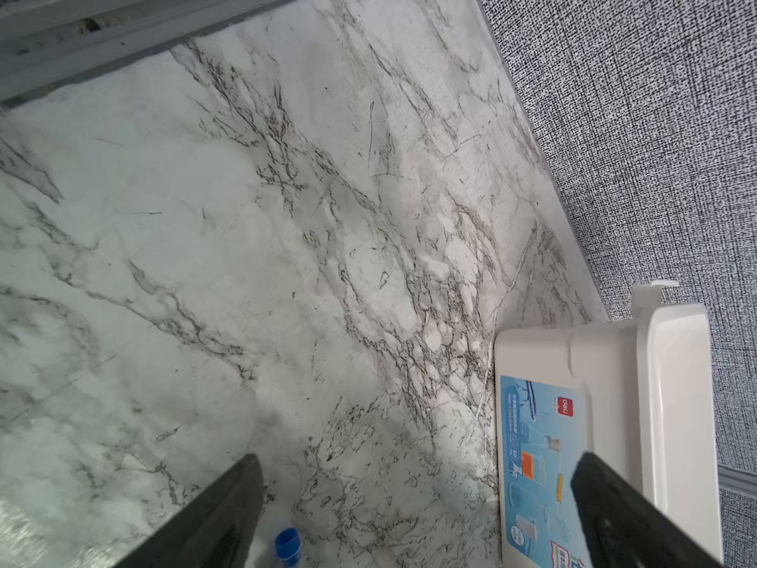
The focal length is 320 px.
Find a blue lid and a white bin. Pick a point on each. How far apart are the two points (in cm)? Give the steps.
Blue lid: pixel (288, 545), depth ≈ 22.8 cm
White bin: pixel (607, 389), depth ≈ 27.7 cm
Offset across the image ≈ 27.4 cm
Depth offset = 27.7 − 22.8 = 4.9 cm
Straight-line distance = √(offset across the image² + depth offset²) = √(27.4² + 4.9²) = 27.8 cm
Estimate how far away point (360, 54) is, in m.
0.295
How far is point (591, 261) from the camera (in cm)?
62.0
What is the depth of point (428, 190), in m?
0.342
